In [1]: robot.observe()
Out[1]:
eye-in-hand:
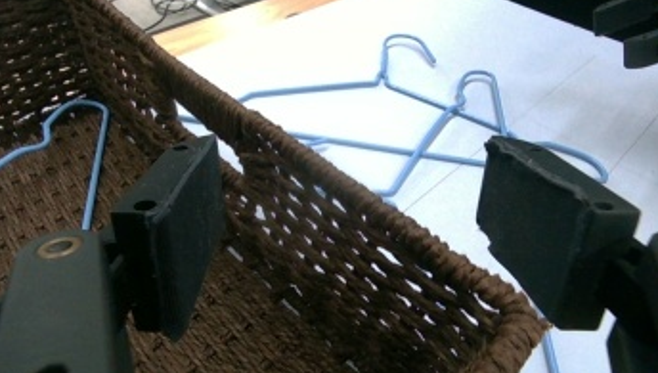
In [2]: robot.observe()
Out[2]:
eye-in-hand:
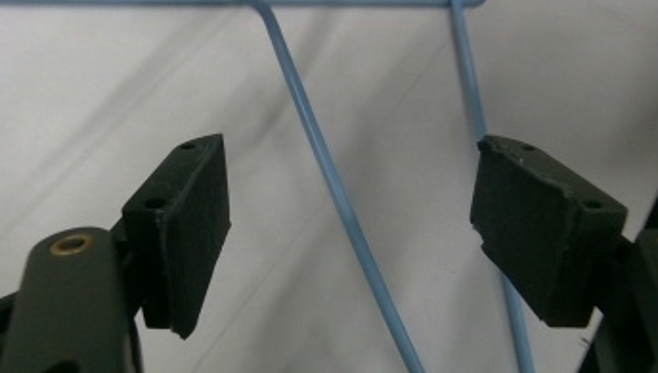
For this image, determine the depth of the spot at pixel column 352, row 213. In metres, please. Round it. Roughly 0.16 metres.
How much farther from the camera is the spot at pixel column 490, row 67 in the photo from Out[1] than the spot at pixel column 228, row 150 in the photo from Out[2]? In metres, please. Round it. 0.30 metres.
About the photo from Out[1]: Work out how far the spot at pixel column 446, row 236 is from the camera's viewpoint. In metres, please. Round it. Roughly 0.30 metres.
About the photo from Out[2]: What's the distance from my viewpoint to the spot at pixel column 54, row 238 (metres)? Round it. Roughly 0.07 metres.
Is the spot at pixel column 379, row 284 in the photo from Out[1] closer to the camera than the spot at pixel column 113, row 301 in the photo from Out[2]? No.
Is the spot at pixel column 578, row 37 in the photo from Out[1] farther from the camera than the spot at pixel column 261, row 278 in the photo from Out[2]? Yes.
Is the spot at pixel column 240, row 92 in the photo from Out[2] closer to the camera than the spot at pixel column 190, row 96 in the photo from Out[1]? Yes.
